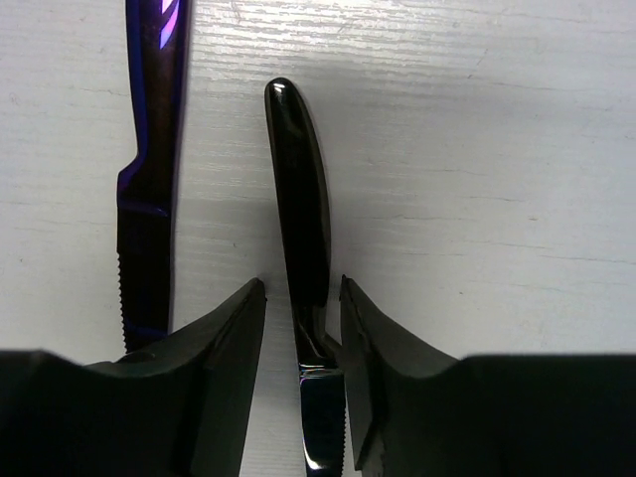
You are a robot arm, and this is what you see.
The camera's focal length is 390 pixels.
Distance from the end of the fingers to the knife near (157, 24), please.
98 mm

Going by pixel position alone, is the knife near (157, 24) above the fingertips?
yes

